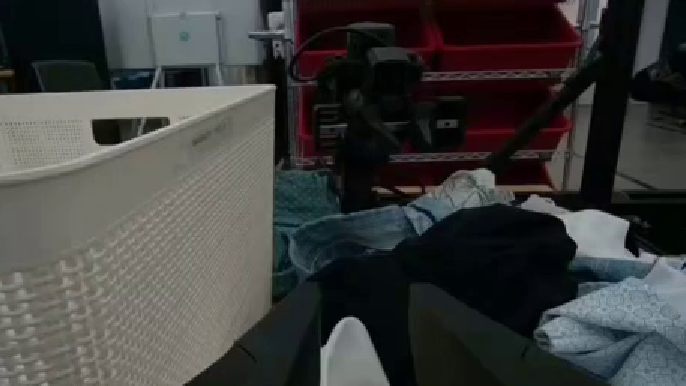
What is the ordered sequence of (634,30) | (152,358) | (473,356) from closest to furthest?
(473,356) < (152,358) < (634,30)

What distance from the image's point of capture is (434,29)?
3.570ft

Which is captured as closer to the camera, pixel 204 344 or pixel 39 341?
pixel 39 341

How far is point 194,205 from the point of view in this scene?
228 millimetres

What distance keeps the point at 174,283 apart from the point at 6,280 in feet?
0.286

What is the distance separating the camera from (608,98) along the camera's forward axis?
70.5 cm

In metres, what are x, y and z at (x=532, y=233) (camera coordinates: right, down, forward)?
(0.133, 0.029, 0.346)

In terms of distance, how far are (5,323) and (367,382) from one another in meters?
0.184

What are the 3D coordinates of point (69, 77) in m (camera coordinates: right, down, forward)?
(-1.634, -0.690, 2.877)

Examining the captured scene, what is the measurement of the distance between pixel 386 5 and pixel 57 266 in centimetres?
105.4

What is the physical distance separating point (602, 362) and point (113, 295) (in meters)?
0.228

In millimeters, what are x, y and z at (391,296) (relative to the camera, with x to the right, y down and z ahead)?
(33, 71, 332)

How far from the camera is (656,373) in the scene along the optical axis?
0.741 feet

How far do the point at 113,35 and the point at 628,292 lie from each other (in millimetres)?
6596

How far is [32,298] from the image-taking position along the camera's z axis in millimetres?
134

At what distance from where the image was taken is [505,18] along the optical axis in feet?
3.857

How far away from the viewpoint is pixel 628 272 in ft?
1.043

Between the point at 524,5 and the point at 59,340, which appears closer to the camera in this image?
the point at 59,340

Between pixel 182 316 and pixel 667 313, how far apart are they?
8.98 inches

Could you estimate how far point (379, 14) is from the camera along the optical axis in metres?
1.090

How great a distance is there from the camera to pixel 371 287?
343 mm

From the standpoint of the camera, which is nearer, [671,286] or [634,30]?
[671,286]

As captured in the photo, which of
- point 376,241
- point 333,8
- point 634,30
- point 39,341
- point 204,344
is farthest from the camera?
point 333,8
